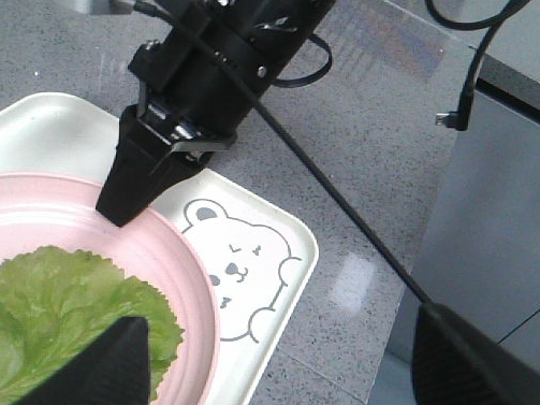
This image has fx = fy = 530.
Q: In order to align with the tray, should the arm translate left or right?
A: Hmm, left.
Q: From this vantage point, how far off is the tray?
A: It's 15.9 inches away.
